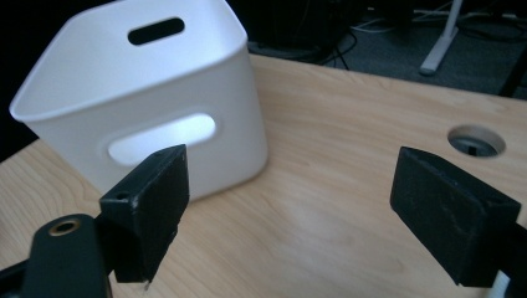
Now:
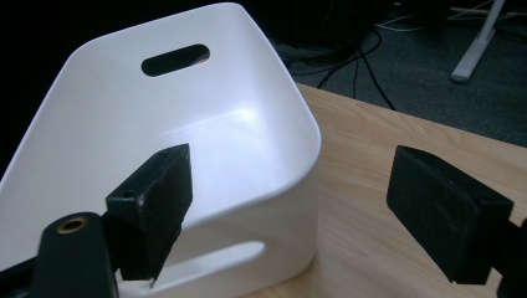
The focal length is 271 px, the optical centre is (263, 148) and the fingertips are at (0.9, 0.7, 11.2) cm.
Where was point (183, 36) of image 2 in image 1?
[161, 10]
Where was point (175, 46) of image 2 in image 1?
[155, 17]
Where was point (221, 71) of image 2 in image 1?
[194, 43]
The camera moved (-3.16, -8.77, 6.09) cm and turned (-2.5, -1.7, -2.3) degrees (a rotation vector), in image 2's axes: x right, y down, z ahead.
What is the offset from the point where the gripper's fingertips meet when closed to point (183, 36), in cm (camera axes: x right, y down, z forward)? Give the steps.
In image 1: (161, 10)
Lens distortion: small
With the camera's turn undone = (161, 10) rotated by (2.5, 1.7, 2.3) degrees = (174, -8)
Shift in y = -8 - 36 = -44 px
Pixels from centre = -8 - 148 = -156 px
Depth = (focal length × move down - pixels from centre × move ahead) / shift = (271 × (-8.77) - (-156) × 6.09) / (-44) = (-2376.67 - (-950.04)) / (-44) = -1426.63 / (-44) = 32.4 cm
Right of the camera ≈ -9.6 cm
Down from the camera ≈ -13.6 cm
From the fingertips = (right, down, depth) - fingertips = (-9.6, -13.6, 32.4) - (0.9, 0.7, 11.2) = (-10.5, -14.3, 21.2) cm
Is that point where the fingertips would close? no
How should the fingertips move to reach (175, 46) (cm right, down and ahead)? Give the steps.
In image 1: (155, 17)
Lens distortion: small
With the camera's turn undone = (155, 17) rotated by (2.5, 1.7, 2.3) degrees = (167, -1)
Shift in y = -1 - 46 = -47 px
Pixels from centre = -1 - 148 = -149 px
Depth = (focal length × move down - pixels from centre × move ahead) / shift = (271 × (-8.77) - (-149) × 6.09) / (-47) = (-2376.67 - (-907.41)) / (-47) = -1469.26 / (-47) = 31.3 cm
Right of the camera = (x - centre x) × depth / focal length = (175 - 263) × 31.3 / 271 = -10.2 cm
Down from the camera = (y - centre y) × depth / focal length = (46 - 148) × 31.3 / 271 = -11.8 cm
From the fingertips = (right, down, depth) - fingertips = (-10.2, -11.8, 31.3) - (0.9, 0.7, 11.2) = (-11.1, -12.5, 20.1) cm
Is that point where the fingertips would close? no
